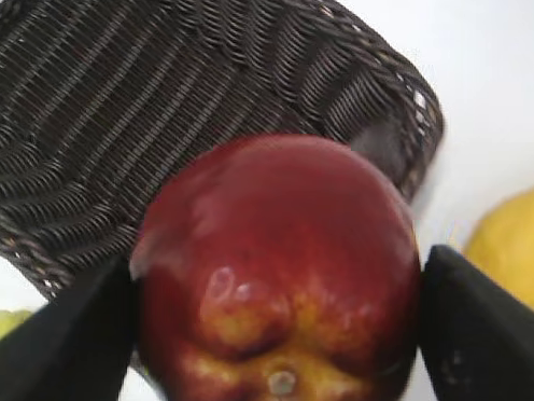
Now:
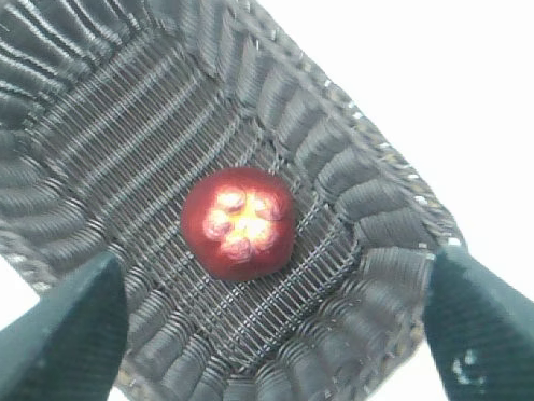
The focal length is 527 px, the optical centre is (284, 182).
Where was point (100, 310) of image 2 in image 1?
on the gripper
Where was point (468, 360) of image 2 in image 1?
on the gripper
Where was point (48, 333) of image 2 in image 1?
on the gripper
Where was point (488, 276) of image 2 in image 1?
on the gripper
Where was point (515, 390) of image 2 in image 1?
on the gripper
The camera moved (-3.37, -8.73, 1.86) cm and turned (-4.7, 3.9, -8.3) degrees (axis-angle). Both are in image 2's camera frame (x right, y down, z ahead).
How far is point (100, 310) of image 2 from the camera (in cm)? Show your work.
In image 1: it moves with the camera, so can't triangulate
Depth by eye ≈ 10.3 cm
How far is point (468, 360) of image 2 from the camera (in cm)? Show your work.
In image 1: it moves with the camera, so can't triangulate
Depth by eye ≈ 10.1 cm
